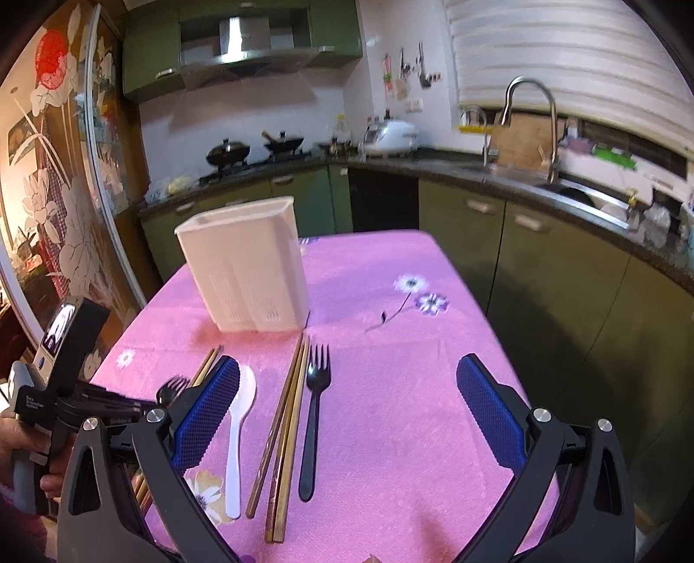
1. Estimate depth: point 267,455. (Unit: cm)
Estimated at 19.7 cm.
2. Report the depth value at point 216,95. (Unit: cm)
150.7 cm, roughly.
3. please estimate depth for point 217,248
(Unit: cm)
It's 27.3 cm away.
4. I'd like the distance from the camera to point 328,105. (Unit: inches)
It's roughly 76.6 in from the lens.
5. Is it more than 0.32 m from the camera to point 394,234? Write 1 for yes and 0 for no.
1
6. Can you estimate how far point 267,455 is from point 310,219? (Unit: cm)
About 172.4 cm apart.
